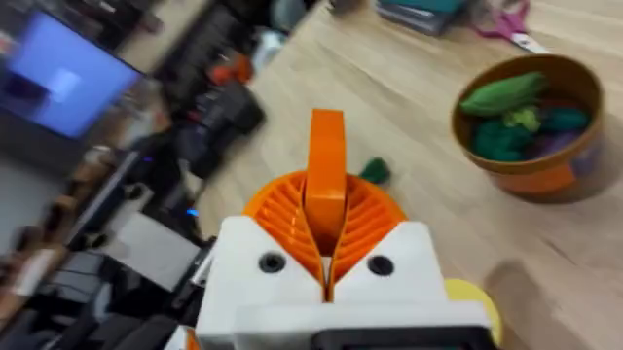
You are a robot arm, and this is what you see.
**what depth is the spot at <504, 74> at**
42.2 cm

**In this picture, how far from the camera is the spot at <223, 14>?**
213.7 cm

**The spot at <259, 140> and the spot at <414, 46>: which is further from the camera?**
The spot at <259, 140>

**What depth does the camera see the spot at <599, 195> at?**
38.2 cm

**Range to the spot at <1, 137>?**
259.7 cm

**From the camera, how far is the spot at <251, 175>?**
77.7 cm

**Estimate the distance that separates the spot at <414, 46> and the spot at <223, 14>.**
178.0 cm

